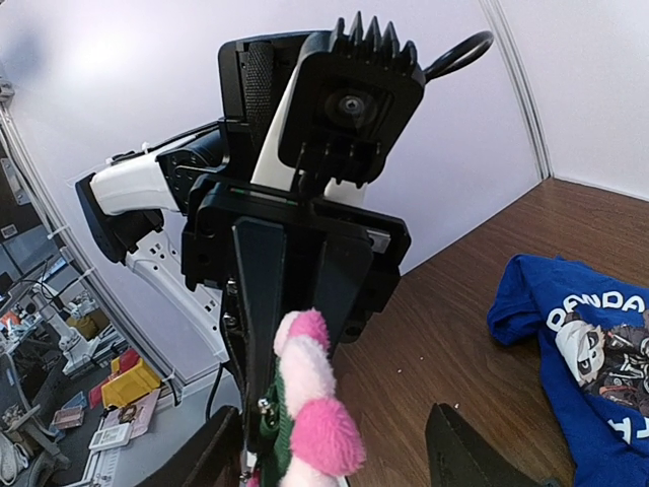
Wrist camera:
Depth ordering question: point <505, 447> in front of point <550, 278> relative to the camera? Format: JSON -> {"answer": true}
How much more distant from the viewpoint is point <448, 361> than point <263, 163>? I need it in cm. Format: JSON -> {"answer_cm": 29.5}
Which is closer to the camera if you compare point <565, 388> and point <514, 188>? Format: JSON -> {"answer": "point <565, 388>"}
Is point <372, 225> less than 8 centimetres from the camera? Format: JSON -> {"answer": false}
